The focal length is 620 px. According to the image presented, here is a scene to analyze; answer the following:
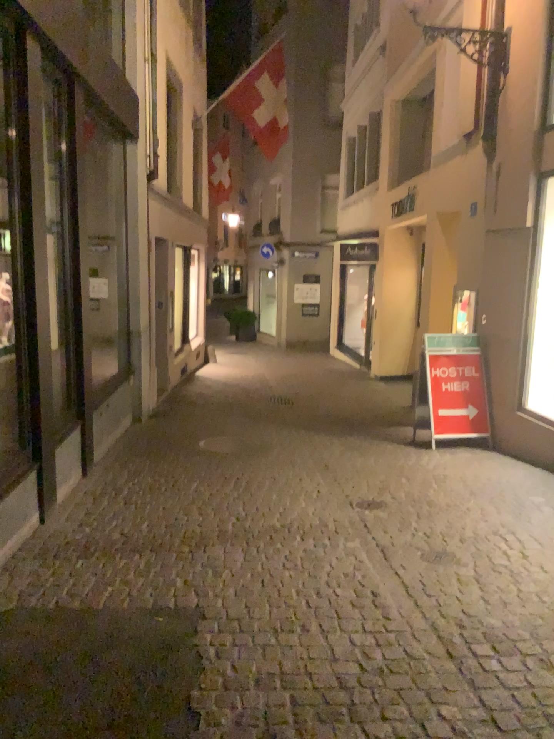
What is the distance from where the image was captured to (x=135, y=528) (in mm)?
3918

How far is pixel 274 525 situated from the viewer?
4090 millimetres

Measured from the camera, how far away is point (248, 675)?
7.97 feet

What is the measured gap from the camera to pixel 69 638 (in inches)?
104

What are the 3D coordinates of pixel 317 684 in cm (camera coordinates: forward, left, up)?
(240, -16, -125)

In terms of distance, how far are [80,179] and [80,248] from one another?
1.78 ft

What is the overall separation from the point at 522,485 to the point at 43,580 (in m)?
3.61

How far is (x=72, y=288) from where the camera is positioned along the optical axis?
475cm

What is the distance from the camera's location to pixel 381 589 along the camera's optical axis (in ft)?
10.6

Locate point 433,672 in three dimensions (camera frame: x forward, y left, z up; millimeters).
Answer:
(2510, -639, -1266)

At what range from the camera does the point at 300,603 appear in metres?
3.04

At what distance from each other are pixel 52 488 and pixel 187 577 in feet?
4.89

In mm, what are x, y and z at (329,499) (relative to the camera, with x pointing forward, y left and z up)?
(4637, -399, -1037)

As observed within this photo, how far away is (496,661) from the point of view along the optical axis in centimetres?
260

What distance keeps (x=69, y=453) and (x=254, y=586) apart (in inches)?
84.8

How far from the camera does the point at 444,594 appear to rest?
319 centimetres

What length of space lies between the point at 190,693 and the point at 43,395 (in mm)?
2332
